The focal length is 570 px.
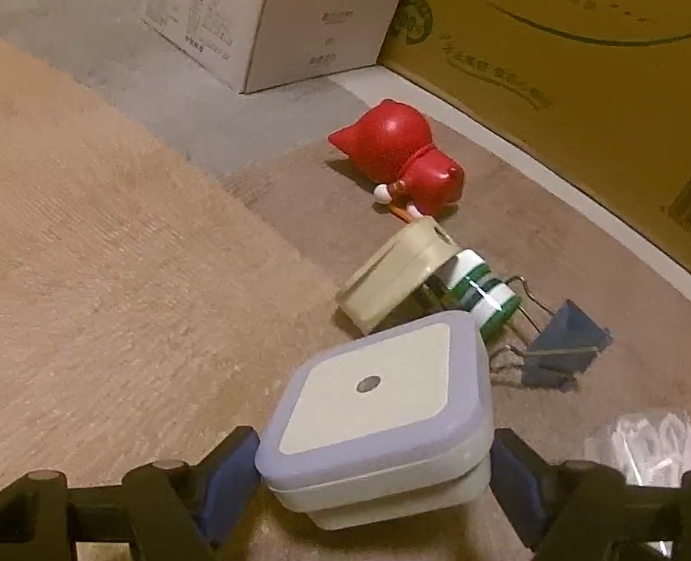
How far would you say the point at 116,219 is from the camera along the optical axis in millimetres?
239

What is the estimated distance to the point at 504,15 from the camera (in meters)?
0.35

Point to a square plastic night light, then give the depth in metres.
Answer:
(381, 409), 0.137 metres

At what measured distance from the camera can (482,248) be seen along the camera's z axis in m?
0.30

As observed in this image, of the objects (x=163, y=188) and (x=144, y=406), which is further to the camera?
(x=163, y=188)

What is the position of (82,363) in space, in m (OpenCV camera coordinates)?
(-0.095, 0.029, 0.189)

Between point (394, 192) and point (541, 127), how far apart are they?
0.514 feet

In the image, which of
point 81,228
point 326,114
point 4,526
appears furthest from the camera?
point 326,114

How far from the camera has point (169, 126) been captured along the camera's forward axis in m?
0.30

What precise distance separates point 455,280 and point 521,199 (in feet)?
0.45

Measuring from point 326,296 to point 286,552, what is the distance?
11.3 centimetres

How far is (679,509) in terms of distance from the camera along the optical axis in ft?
0.25

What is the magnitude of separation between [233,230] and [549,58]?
24.5cm

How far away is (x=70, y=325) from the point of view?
19.8 centimetres

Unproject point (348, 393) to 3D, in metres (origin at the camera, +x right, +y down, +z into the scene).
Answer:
(0.001, 0.030, 0.151)

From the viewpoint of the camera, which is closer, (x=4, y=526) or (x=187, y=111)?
(x=4, y=526)

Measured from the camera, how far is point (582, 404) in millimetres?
245

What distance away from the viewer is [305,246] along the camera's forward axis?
0.864ft
